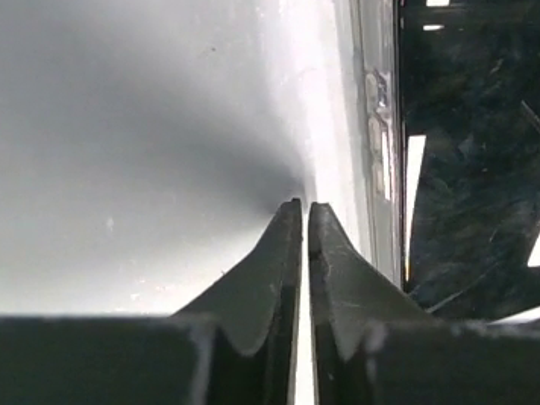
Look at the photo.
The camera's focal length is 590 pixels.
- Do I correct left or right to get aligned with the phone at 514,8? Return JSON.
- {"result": "right"}
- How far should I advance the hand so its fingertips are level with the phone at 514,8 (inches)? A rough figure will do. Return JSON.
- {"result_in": 1}
